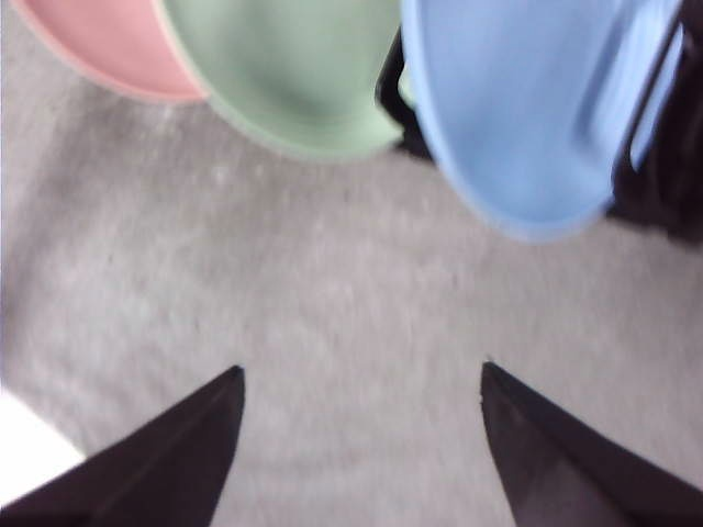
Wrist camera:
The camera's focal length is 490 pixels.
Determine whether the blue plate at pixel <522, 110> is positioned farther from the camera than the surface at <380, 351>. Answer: No.
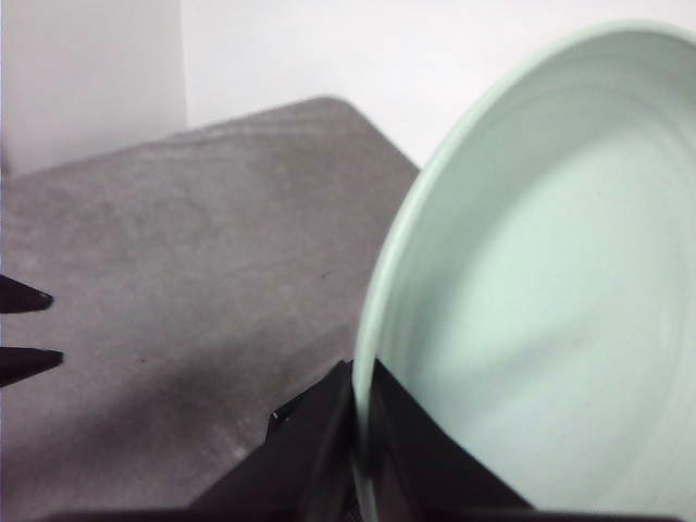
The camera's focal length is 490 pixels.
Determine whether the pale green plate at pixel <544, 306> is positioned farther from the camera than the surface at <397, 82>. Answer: No.
